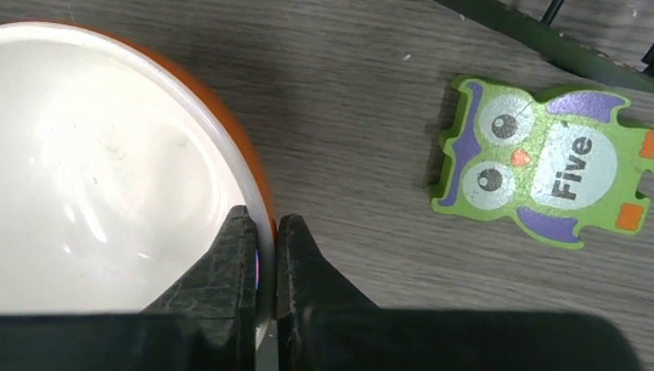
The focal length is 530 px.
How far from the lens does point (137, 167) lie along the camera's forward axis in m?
0.174

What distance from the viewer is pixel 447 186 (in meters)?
0.188

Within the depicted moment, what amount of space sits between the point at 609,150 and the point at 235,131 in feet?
0.417

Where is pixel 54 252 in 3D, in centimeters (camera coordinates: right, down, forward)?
(-9.6, 2.4, 17.8)

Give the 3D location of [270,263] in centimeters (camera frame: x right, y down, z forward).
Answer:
(-1.1, 1.5, 10.3)

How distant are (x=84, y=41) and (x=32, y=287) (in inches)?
3.95

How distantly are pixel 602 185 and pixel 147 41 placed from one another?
0.573 feet

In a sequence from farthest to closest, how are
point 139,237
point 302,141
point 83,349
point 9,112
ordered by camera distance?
point 302,141
point 139,237
point 9,112
point 83,349

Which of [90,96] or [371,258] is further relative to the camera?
[371,258]

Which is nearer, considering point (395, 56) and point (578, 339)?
point (578, 339)

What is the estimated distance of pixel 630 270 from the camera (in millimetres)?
209

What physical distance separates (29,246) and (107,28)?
91mm

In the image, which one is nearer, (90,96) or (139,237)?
(90,96)

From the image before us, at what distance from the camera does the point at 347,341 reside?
0.111 ft

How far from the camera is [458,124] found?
18.5 cm

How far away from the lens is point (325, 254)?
0.220 m

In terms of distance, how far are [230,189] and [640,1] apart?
0.498 feet

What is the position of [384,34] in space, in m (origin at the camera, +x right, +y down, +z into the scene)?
(0.021, -0.056, 0.195)

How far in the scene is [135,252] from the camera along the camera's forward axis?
0.184 meters

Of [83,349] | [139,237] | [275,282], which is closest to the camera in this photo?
[83,349]

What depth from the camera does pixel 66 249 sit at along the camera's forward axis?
18.0cm

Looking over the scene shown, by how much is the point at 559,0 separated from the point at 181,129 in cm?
12.5

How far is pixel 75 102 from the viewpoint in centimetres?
16.0
